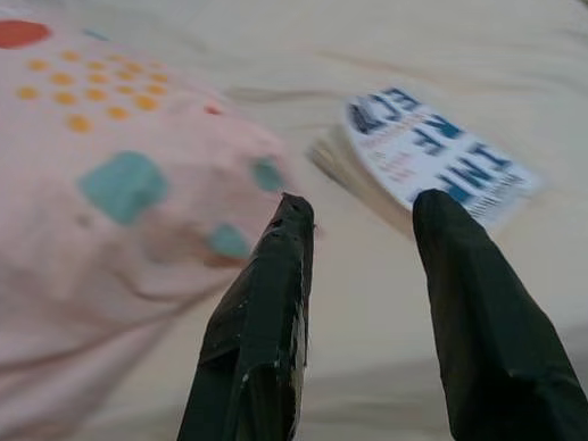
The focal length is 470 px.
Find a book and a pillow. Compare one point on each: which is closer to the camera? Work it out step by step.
Book: at (392, 148), depth ≈ 47.2 cm
Pillow: at (114, 193), depth ≈ 31.5 cm
Compare the depths: 31.5 < 47.2
Answer: pillow
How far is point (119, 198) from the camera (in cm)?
31.6
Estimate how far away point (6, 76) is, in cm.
35.0
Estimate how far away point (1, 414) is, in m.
0.309
